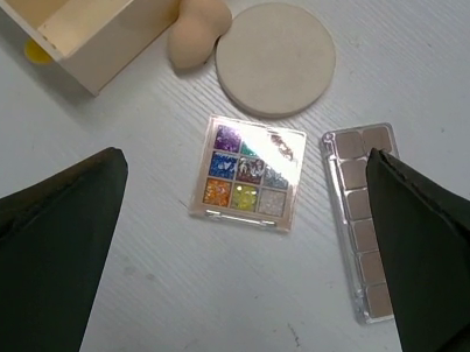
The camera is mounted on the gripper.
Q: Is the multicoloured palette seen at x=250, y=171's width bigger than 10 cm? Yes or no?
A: no
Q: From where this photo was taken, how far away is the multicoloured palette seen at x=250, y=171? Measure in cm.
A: Roughly 32 cm from the viewpoint.
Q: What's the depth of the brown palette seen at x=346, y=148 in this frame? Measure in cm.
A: Around 33 cm.
